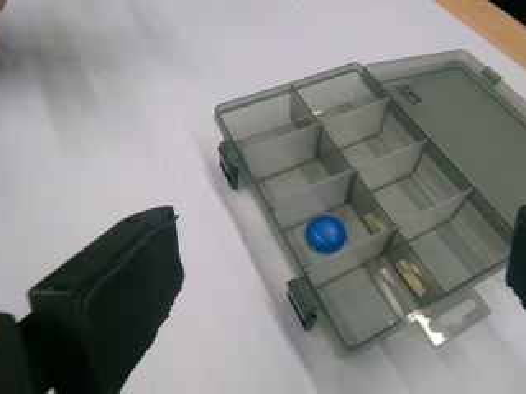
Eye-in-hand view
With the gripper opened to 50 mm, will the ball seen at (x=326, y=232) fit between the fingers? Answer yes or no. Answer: Yes.
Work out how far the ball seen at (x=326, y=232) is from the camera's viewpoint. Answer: 249 mm.
